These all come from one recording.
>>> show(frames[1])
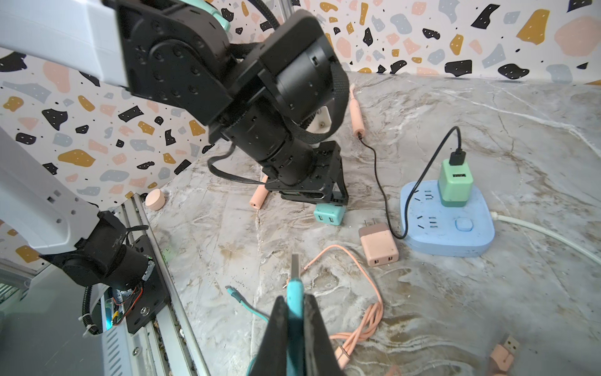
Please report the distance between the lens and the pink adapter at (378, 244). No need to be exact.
approx. 28 cm
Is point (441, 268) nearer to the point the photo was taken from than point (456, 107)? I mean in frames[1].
yes
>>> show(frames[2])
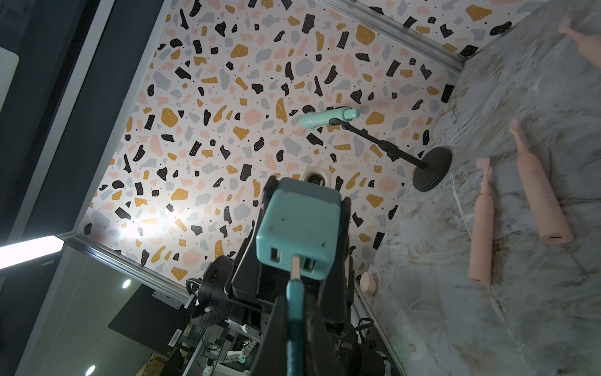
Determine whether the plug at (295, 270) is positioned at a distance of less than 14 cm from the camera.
yes
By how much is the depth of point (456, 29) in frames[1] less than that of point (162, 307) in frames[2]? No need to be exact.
33 cm
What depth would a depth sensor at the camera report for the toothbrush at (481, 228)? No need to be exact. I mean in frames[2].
approx. 32 cm
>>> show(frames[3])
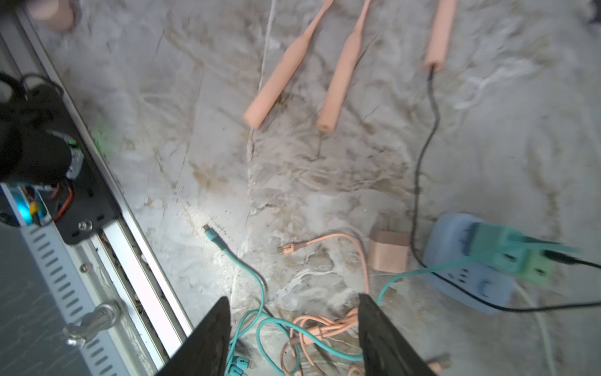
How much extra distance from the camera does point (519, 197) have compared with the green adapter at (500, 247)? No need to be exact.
approx. 8 cm
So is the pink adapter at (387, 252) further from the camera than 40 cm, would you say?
no
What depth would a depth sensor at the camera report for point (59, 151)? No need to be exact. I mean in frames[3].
approx. 26 cm
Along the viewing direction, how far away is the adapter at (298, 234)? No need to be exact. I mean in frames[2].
approx. 10 cm
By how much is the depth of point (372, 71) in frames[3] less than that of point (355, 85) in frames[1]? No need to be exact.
31 cm
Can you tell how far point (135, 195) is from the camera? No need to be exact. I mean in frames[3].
approx. 28 cm
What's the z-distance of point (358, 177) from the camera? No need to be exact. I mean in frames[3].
approx. 29 cm
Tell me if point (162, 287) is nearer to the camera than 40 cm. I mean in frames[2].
no
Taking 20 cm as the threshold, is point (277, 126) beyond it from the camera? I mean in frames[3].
yes
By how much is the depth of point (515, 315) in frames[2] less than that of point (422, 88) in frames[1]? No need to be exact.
25 cm
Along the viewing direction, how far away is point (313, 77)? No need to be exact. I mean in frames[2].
approx. 70 cm
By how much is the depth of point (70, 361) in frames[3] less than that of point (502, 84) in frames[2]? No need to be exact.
18 cm
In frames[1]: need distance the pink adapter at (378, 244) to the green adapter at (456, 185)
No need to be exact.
approx. 11 cm
